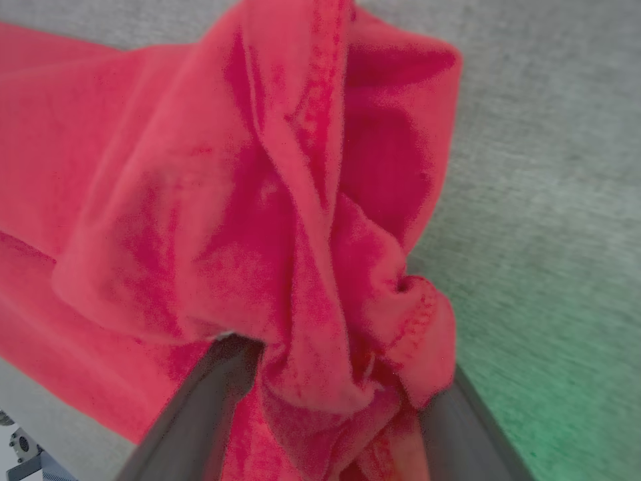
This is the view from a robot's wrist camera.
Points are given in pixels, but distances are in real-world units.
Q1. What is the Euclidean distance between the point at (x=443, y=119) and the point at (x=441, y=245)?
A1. about 0.031 m

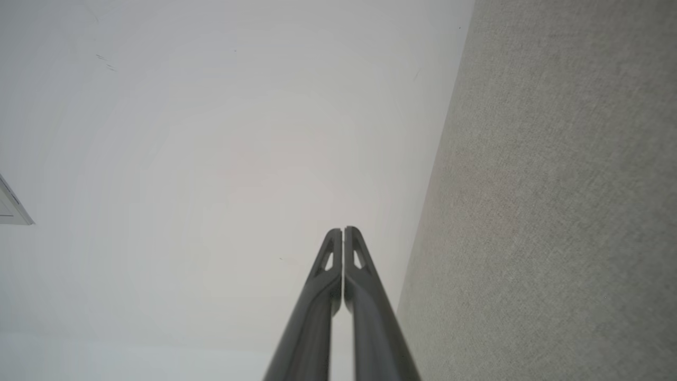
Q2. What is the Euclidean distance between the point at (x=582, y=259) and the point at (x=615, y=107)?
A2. about 0.084 m

